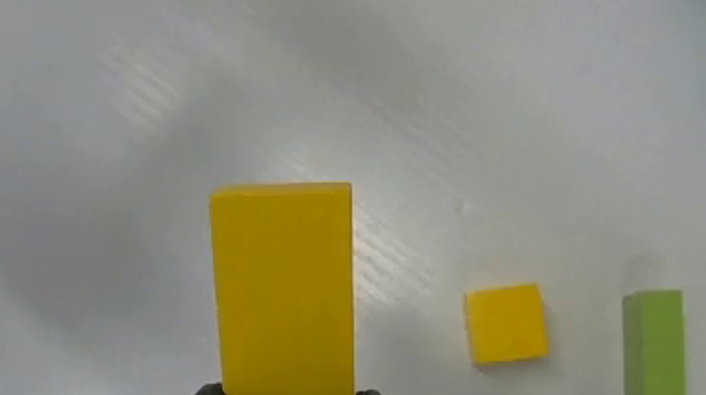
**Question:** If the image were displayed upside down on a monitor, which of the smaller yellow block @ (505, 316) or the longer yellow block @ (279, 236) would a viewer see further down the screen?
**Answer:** The longer yellow block.

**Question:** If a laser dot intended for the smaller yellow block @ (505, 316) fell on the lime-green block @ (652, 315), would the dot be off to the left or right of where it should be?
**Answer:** Right.

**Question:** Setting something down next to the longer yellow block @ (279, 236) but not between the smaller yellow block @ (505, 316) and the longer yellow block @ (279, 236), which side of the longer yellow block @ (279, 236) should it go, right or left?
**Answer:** Left.

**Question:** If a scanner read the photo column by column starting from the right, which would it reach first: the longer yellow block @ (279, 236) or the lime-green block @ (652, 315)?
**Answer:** The lime-green block.

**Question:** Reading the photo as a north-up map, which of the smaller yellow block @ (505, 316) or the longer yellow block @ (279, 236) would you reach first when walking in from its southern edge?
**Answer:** The smaller yellow block.

